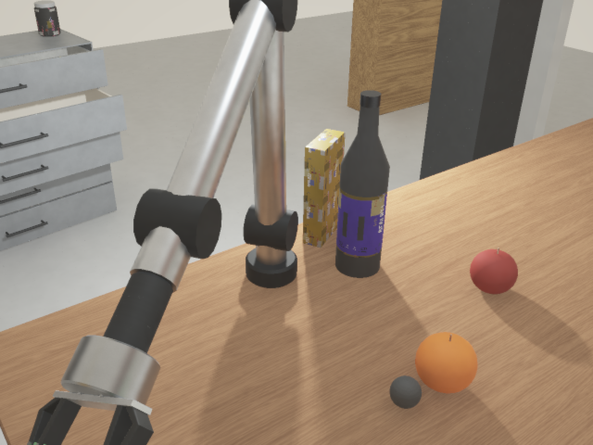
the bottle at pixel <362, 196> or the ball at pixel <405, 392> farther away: bottle
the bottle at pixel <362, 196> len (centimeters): 30.6
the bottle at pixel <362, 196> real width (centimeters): 7.4
